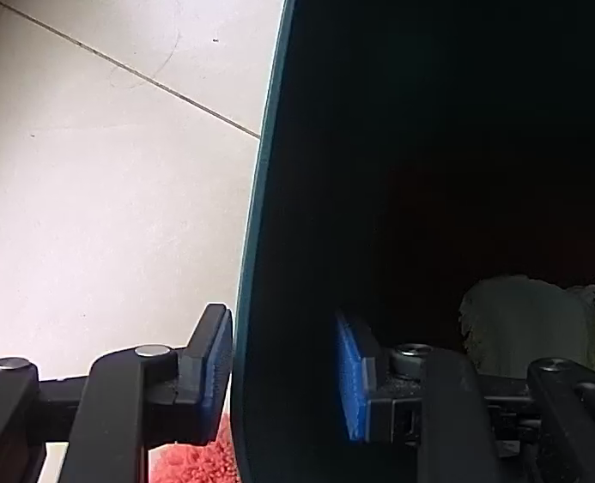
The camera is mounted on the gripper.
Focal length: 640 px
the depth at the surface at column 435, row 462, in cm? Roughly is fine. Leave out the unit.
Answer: 8
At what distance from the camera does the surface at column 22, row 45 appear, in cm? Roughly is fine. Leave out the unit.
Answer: 50
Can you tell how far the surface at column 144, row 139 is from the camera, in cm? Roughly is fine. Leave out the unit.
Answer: 46
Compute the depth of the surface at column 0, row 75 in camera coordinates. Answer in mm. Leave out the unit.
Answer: 496
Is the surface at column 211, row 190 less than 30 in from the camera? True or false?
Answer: True.
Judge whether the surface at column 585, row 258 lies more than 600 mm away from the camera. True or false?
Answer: False.
